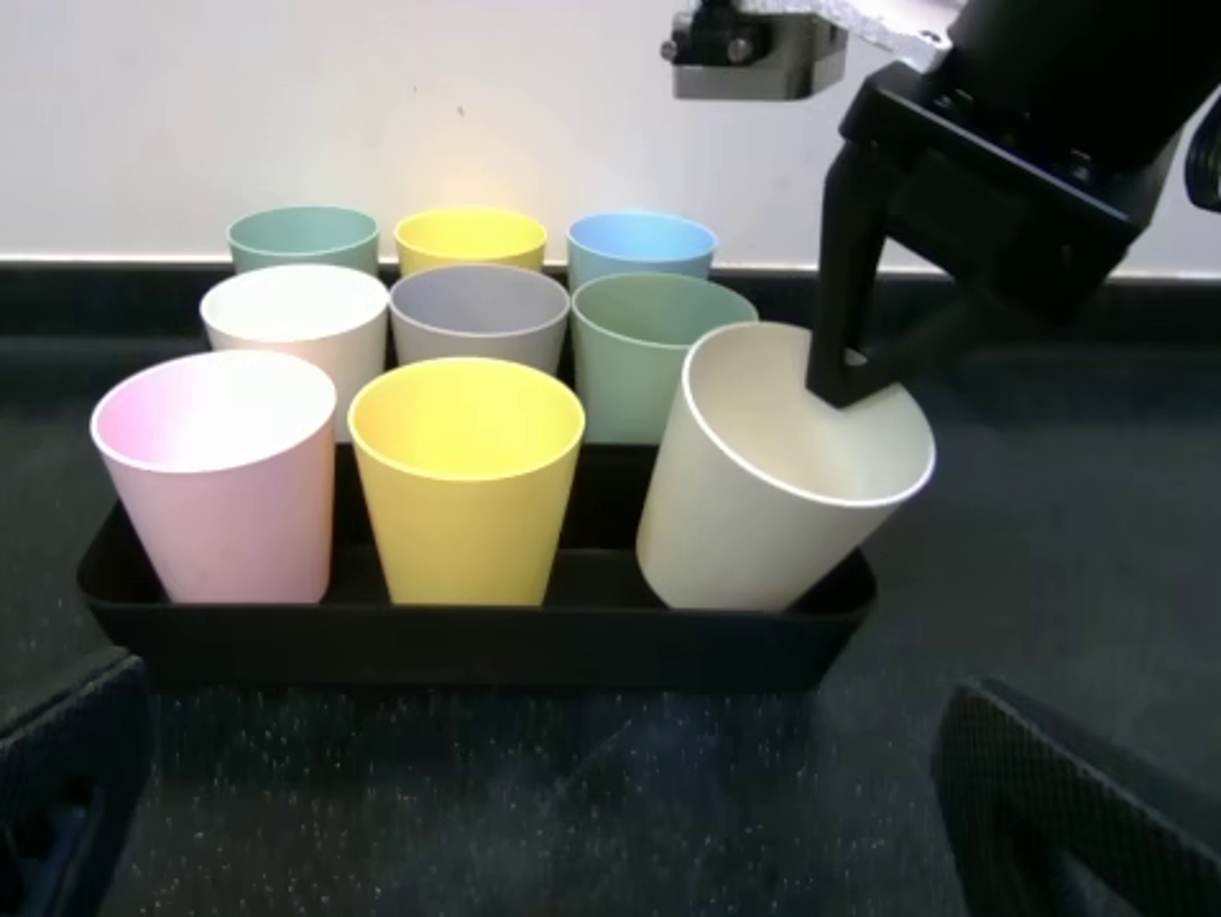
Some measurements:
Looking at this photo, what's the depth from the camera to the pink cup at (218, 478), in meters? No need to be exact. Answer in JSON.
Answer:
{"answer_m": 0.24}
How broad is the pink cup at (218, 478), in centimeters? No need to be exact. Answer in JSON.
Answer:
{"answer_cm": 7}
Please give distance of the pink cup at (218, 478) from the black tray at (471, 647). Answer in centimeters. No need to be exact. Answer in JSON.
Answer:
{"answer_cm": 10}
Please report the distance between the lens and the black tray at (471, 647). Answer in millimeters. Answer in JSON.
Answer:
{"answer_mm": 269}
